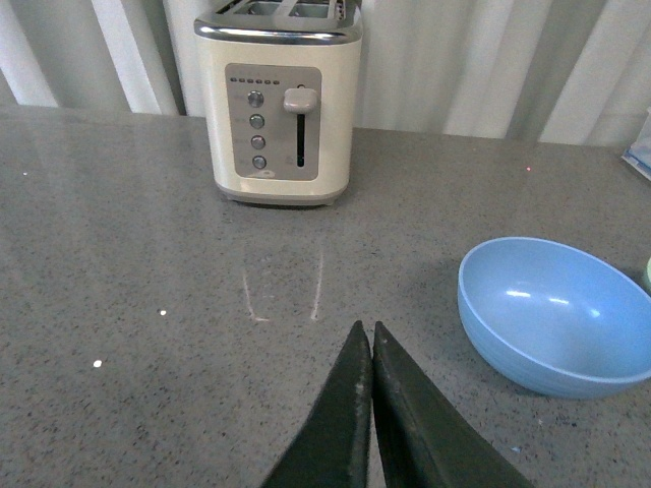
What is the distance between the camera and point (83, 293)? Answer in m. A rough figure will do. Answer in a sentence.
Point (83, 293) sits 0.34 m from the camera.
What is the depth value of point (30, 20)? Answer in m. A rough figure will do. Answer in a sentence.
Measured from the camera, point (30, 20) is 0.60 m away.
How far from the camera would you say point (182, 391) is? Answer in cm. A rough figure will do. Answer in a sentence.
Point (182, 391) sits 27 cm from the camera.
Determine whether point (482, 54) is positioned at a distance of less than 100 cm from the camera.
yes
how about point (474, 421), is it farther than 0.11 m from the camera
yes
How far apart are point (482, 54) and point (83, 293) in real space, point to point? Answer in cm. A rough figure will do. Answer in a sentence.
The 3D distance between point (482, 54) and point (83, 293) comes to 57 cm.
